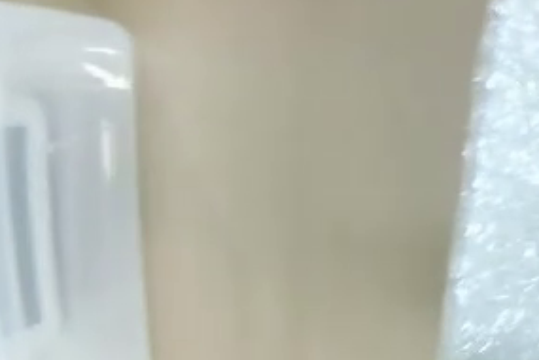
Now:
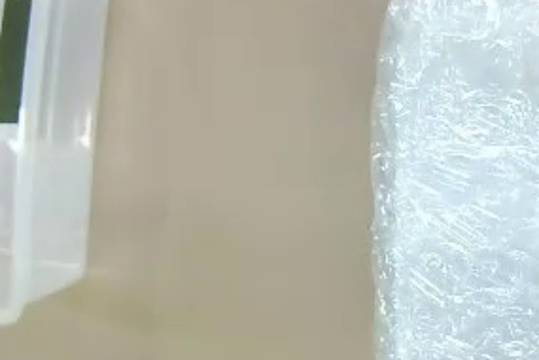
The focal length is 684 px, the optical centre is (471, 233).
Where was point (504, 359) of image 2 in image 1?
moved
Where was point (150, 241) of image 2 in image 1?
out of view
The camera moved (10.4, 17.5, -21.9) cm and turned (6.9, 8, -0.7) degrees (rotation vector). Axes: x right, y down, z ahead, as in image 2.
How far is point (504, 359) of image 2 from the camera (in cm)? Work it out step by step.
Same point in image 1: it moved, so can't triangulate
Estimated depth ≈ 11.1 cm
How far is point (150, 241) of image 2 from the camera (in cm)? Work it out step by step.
Same point in image 1: out of view, so can't triangulate
Estimated depth ≈ 50.0 cm
